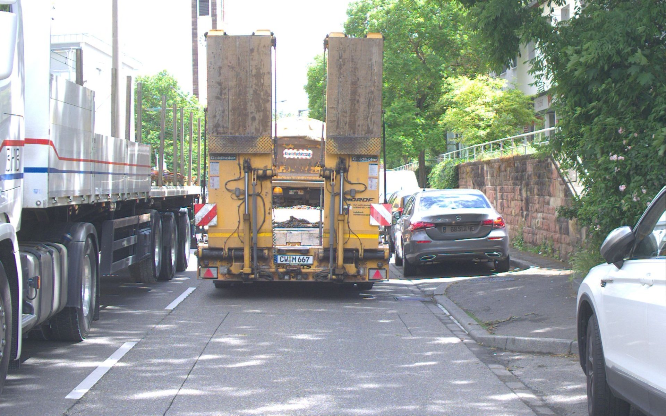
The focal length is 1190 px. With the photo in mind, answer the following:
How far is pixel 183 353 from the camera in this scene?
427 inches

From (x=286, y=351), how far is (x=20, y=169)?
12.0 feet

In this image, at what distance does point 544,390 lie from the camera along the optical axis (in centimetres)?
898

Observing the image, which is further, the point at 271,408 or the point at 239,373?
the point at 239,373

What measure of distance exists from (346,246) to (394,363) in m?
4.82

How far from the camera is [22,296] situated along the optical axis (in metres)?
8.52

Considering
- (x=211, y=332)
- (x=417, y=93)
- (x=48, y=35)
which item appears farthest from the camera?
(x=417, y=93)

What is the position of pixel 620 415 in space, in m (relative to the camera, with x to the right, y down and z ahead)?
(1.75, 1.27, 7.16)

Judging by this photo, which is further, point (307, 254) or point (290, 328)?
point (307, 254)

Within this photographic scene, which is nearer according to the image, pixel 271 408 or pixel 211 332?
pixel 271 408

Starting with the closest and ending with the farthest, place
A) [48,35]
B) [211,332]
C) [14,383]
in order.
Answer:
[14,383]
[48,35]
[211,332]

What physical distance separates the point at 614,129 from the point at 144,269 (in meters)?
7.05

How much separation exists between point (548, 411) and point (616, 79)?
5.94 m

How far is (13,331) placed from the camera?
8.22m

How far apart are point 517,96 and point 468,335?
23.7 metres

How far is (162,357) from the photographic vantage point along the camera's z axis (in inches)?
416

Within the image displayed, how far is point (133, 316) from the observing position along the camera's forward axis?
13797 mm

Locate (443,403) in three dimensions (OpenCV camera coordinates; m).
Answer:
(0.81, 1.41, 8.46)

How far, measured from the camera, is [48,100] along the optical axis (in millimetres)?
9717

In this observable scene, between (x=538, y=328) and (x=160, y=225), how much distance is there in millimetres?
6345

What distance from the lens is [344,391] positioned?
9028 millimetres

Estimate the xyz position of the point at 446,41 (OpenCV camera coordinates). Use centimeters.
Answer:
(402, -560, 4128)

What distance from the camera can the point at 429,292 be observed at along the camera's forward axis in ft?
57.2
